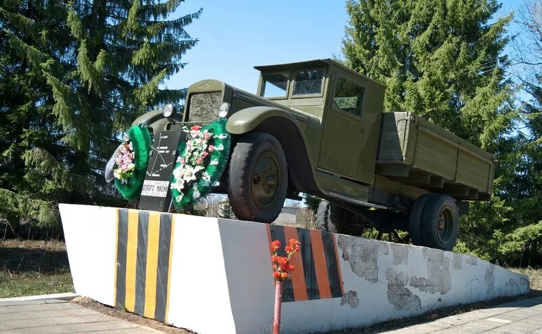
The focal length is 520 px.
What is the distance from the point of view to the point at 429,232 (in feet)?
23.1

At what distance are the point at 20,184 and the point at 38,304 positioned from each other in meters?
5.09

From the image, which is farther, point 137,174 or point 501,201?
point 501,201

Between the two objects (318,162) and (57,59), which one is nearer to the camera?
(318,162)

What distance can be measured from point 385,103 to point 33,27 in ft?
26.8

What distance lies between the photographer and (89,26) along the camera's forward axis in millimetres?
10734

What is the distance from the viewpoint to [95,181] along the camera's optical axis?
10695mm

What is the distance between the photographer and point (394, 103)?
42.9 ft

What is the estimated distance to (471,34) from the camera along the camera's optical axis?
1477 centimetres

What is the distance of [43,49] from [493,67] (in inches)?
448

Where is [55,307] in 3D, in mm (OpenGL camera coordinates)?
(-2088, -1368, -5082)

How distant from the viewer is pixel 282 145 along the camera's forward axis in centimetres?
542

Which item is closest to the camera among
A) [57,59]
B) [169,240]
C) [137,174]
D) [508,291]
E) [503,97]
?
[169,240]

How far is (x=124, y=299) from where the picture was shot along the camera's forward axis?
16.6 ft

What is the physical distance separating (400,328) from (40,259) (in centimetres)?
644

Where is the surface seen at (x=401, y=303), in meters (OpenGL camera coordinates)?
(1.49, -1.55, -5.96)

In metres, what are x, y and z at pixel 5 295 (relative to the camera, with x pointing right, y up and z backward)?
(-3.09, -1.50, -6.08)

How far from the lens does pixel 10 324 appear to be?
4297 millimetres

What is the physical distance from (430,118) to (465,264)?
6.14 m

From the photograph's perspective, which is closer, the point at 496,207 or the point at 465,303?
the point at 465,303

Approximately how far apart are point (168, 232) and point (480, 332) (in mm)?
3319

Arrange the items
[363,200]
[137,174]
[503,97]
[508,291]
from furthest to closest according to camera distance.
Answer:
1. [503,97]
2. [508,291]
3. [363,200]
4. [137,174]

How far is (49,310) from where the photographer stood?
4.93 meters
